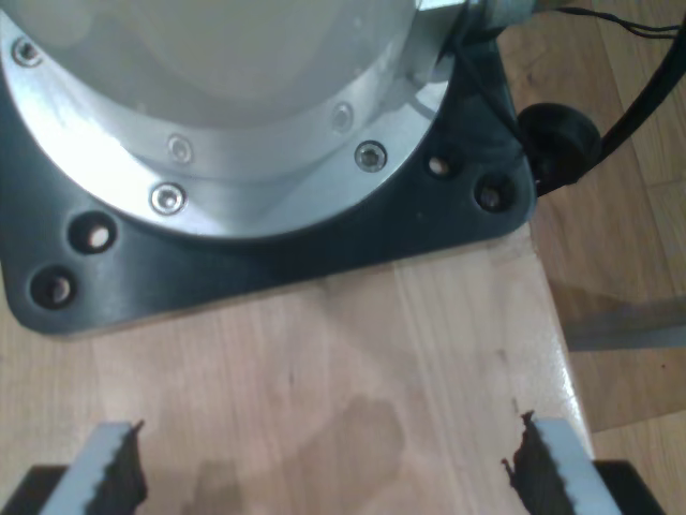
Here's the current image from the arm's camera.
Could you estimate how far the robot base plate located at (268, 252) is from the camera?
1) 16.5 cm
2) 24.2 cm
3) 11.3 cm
1

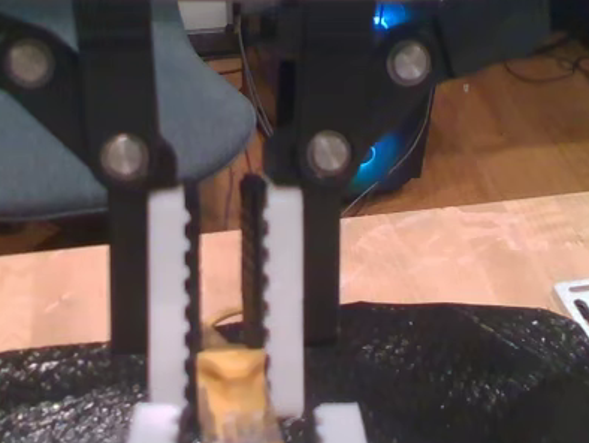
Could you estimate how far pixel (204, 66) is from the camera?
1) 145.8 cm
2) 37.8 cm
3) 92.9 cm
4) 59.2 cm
1

